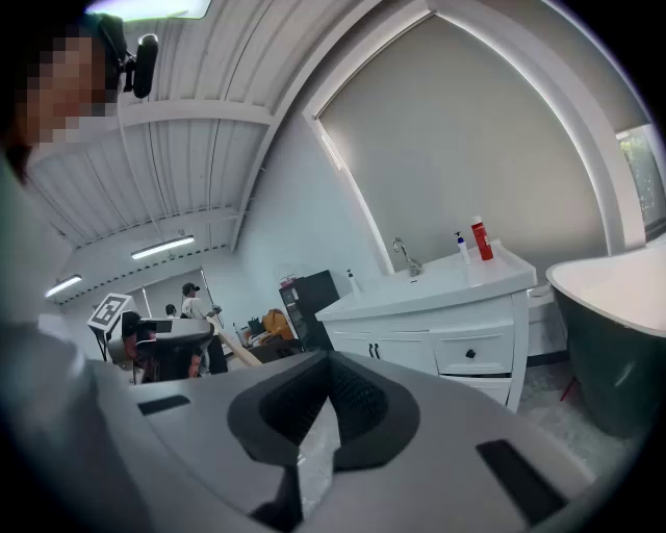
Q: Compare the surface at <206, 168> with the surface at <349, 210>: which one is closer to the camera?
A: The surface at <349, 210>.
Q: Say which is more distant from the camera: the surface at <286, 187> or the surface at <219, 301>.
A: The surface at <219, 301>.
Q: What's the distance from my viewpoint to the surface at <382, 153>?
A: Roughly 1.0 meters.
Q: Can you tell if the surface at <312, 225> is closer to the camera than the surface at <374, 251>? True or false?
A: False.
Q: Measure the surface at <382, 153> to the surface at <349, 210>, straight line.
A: Roughly 0.5 meters.
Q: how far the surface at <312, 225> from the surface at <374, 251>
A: Roughly 0.7 meters.
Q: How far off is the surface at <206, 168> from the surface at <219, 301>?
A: Roughly 2.9 meters.
